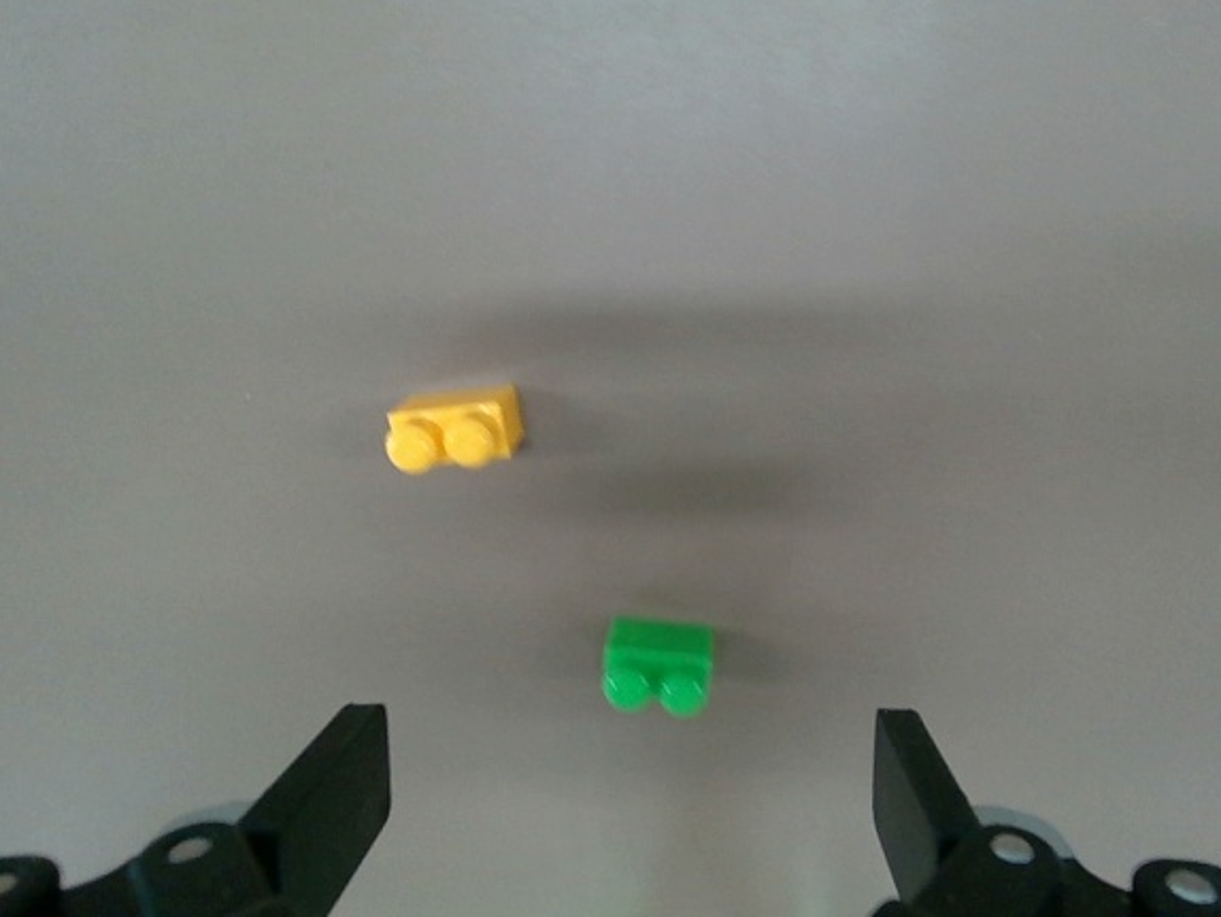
Quick check: the green two-stud brick wider than 5 centimetres? Answer yes or no. Answer: yes
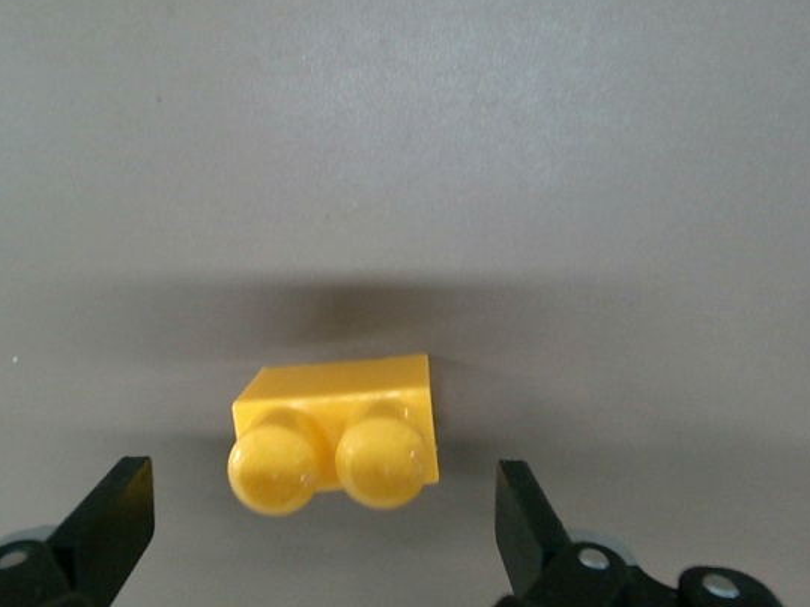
Quick check: the yellow block wider than 12 centimetres? Answer yes or no. Answer: no
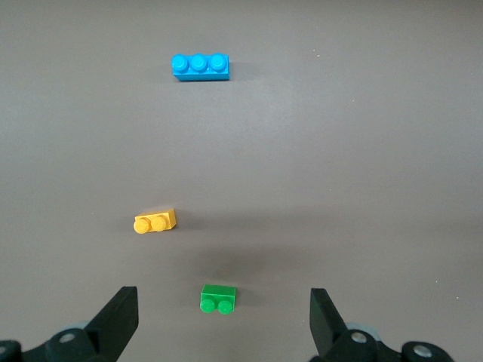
Quick check: the blue brick located at 198,67 wider than 2.9 centimetres? Answer yes or no. Answer: yes
